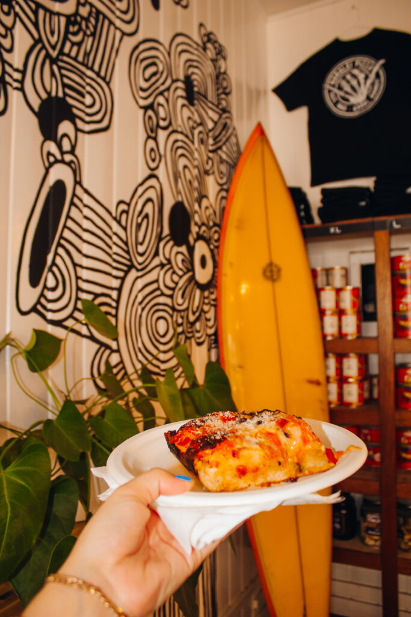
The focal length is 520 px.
Sanity check: how long is the slice of pizza really? Reply in plain English. Answer: I'd put the slice of pizza at 6.4 in.
